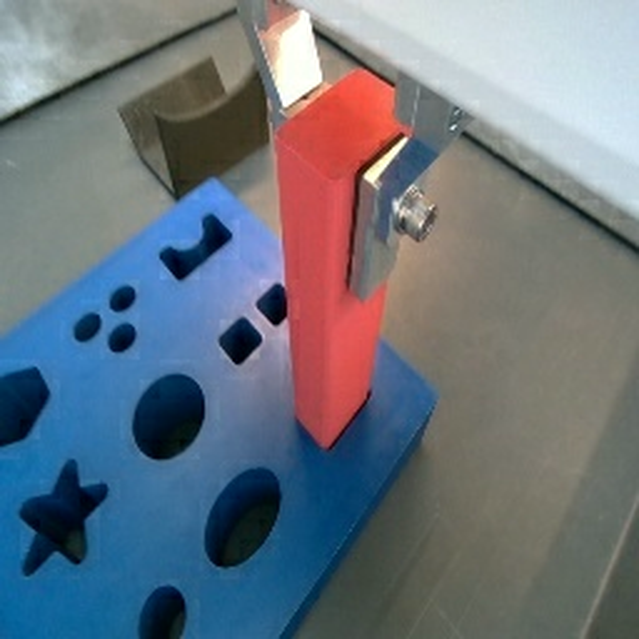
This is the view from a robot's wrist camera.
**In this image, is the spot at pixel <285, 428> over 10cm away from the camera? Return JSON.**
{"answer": true}

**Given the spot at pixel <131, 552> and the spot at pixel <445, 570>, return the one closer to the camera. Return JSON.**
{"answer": "spot at pixel <131, 552>"}

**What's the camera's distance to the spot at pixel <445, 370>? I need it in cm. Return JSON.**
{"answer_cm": 30.4}

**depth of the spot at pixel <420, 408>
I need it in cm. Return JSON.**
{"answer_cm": 23.6}

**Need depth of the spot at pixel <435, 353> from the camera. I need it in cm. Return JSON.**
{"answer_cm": 31.2}

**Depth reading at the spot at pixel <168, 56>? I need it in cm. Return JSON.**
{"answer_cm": 52.7}

